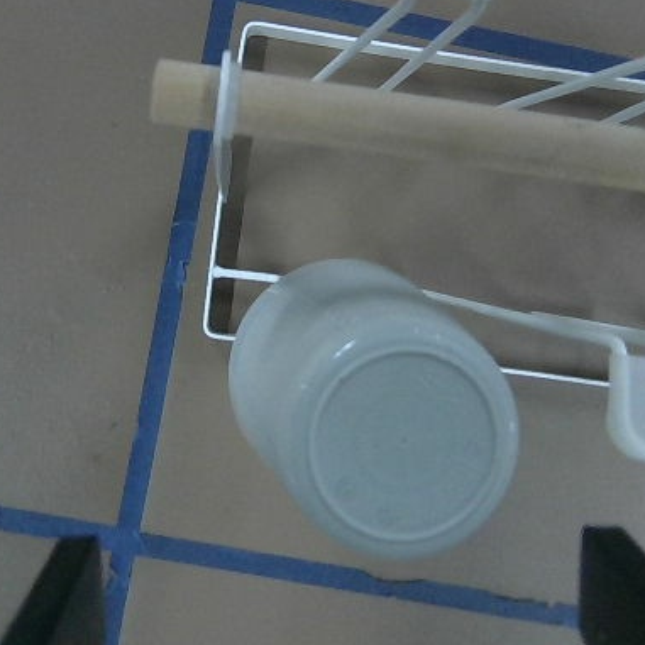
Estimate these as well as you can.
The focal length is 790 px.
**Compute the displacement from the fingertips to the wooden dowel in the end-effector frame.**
Expressed in the hand's own frame, the displacement to the wooden dowel is 1.0 centimetres to the left, 8.9 centimetres up and 1.2 centimetres forward.

